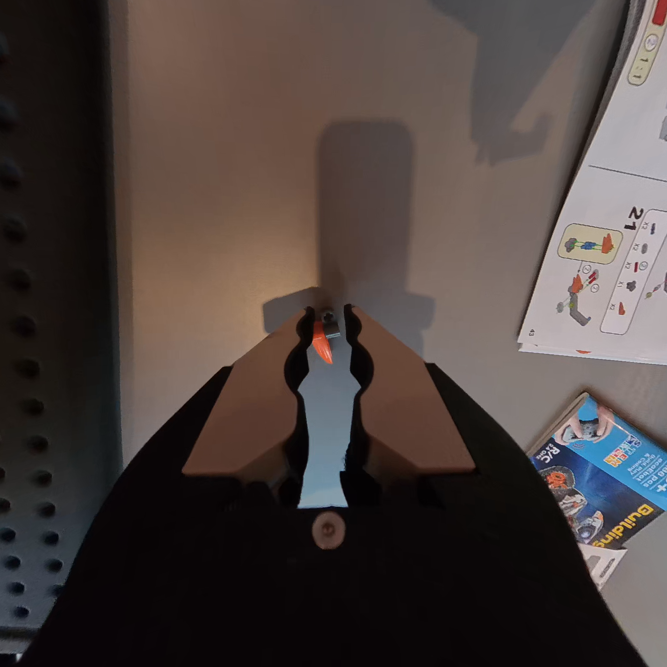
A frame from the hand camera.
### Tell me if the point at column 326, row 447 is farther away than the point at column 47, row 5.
yep

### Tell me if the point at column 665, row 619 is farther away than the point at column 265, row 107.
yep

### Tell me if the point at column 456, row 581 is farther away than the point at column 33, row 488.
nope

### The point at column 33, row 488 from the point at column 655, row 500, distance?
around 41 centimetres

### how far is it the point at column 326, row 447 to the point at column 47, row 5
around 24 centimetres

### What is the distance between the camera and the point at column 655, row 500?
around 21 centimetres

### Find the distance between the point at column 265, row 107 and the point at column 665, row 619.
around 51 centimetres

